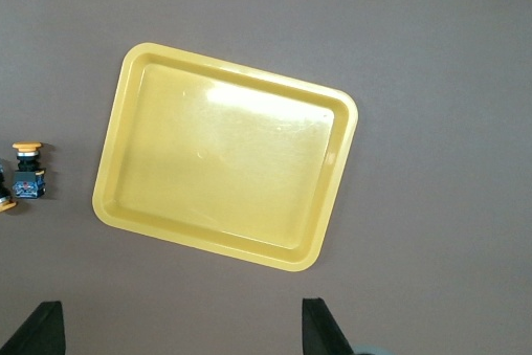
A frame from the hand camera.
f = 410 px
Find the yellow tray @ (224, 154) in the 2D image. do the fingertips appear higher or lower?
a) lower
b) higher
a
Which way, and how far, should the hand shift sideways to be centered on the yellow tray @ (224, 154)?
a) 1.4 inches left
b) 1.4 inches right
b
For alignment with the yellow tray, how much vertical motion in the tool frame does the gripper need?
0.6 inches up.
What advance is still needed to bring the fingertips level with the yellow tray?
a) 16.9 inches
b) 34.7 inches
a
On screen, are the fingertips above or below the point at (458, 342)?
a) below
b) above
b
